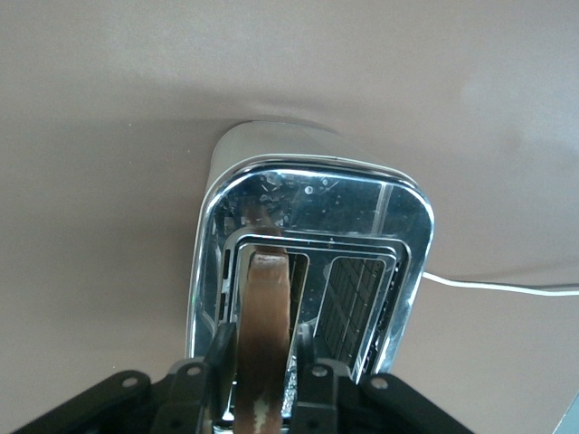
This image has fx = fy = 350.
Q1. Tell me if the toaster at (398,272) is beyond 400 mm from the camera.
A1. Nope

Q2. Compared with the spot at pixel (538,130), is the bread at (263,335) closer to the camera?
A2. Yep

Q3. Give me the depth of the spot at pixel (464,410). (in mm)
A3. 594 mm

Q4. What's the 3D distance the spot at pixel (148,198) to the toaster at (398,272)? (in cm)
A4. 26.7 cm

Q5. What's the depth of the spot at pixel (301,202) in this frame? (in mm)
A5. 203 mm

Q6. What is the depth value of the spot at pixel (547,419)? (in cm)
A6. 64.5 cm

